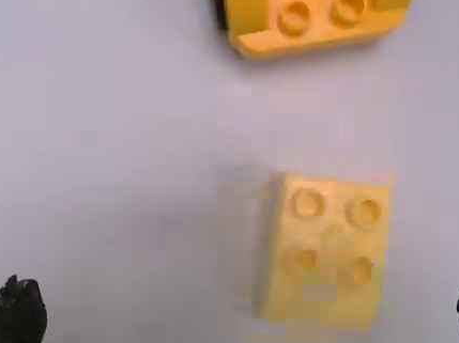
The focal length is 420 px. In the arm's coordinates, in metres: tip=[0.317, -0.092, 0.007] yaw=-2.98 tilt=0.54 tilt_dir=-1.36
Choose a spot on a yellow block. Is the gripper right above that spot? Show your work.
Yellow block: pixel (325, 249)
Going straight down, the gripper lands at: (249, 265)
Gap right in the picture ≈ 0.023 m
Gap up in the picture ≈ 0.008 m
Picture right, in the arm's axes = (cos(yaw), sin(yaw)) = (cos(-2.98), sin(-2.98)) = (-0.987, -0.161)
Picture up, in the arm's axes = (-sin(yaw), cos(yaw)) = (0.161, -0.987)
Move = gap right * picture right + gap up * picture up = 0.023 * (-0.987, -0.161) + 0.008 * (0.161, -0.987) = (-0.021, -0.012) m
Target = tip + move = (0.317, -0.092) + (-0.021, -0.012) = (0.296, -0.104) m
Distance to move = sqrt((-0.021)^2 + (-0.012)^2) = 0.024 m
Lined up (within 0.02 m)? 0.024 >= 0.02, so no
